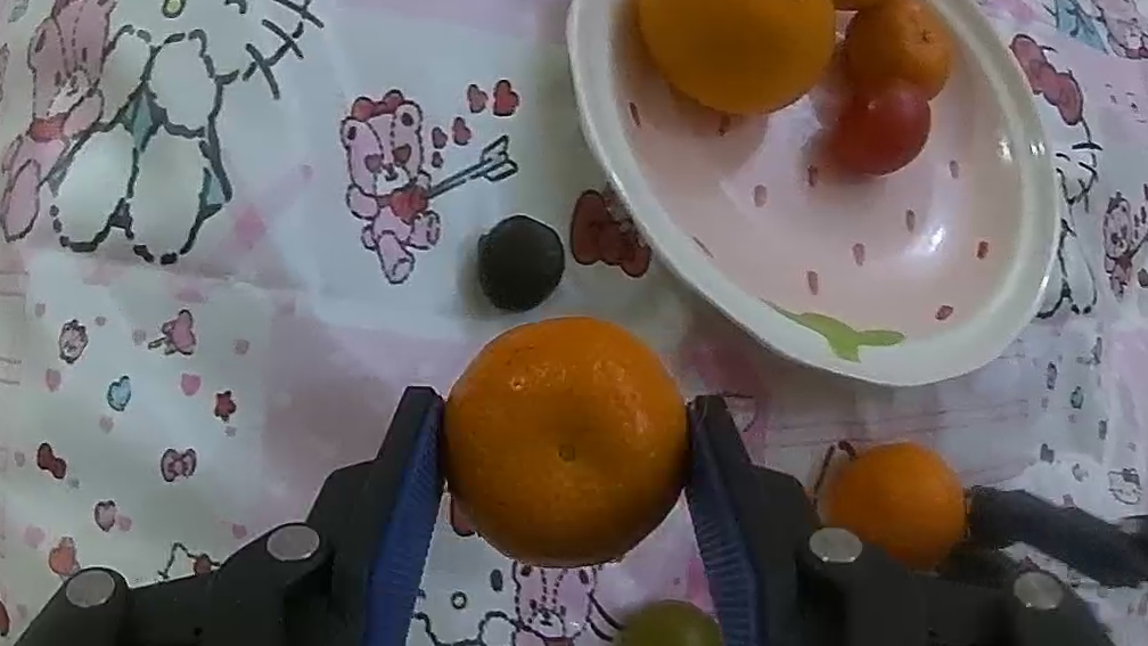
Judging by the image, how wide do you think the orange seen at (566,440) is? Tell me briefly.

The true width of the orange seen at (566,440) is 0.039 meters.

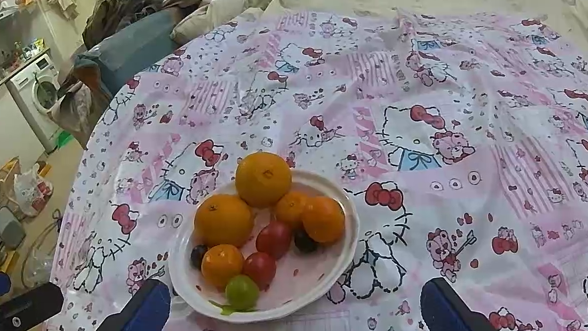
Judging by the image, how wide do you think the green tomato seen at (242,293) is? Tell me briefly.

The true width of the green tomato seen at (242,293) is 0.030 meters.

